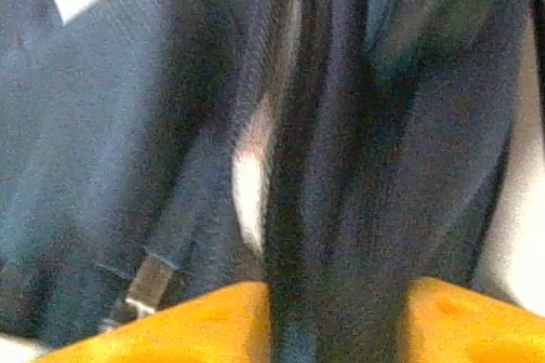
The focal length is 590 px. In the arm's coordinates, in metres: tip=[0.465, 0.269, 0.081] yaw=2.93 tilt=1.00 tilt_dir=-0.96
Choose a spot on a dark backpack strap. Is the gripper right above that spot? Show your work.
Dark backpack strap: at (350, 180)
Where the gripper would land: (332, 311)
Gap right in the image ≈ 0.002 m
Gap up in the image ≈ 0.021 m
Image right, in the arm's axes = (cos(yaw), sin(yaw)) = (cos(2.93), sin(2.93)) = (-0.978, 0.210)
Image up, in the arm's axes = (-sin(yaw), cos(yaw)) = (-0.210, -0.978)
Move = gap right × image right + gap up × image up = 0.002 × (-0.978, 0.210) + 0.021 × (-0.210, -0.978) = (-0.006, -0.020) m
New position = tip + move = (0.465, 0.269) + (-0.006, -0.020) = (0.459, 0.249) m
Distance to move = √((-0.006)² + (-0.020)²) = 0.021 m
Lined up (within 0.02 m)? 0.021 ≥ 0.02, so no
